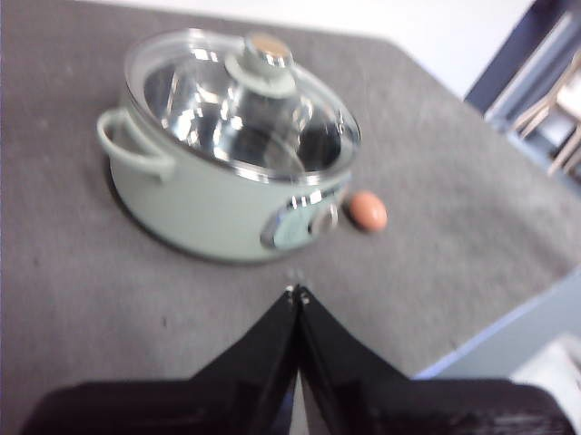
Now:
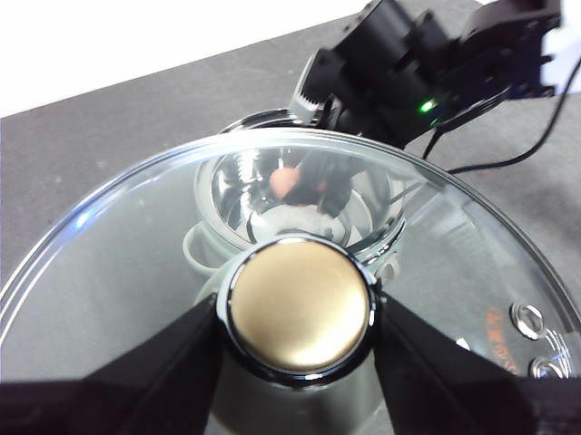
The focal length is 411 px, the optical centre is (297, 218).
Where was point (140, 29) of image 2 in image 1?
out of view
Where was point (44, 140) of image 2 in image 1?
out of view
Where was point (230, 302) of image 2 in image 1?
moved
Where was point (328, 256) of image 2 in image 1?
moved
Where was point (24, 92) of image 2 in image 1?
out of view
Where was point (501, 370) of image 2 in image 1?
on the gripper
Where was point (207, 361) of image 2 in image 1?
on the gripper
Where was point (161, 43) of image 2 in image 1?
out of view
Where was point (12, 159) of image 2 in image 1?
out of view
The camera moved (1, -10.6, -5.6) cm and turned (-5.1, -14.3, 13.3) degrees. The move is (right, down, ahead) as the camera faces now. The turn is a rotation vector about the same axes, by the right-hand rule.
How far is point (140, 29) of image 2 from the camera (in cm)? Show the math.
In image 1: out of view, so can't triangulate
Depth ≈ 71.0 cm
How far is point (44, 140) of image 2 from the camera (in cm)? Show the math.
In image 1: out of view, so can't triangulate
Depth ≈ 67.6 cm
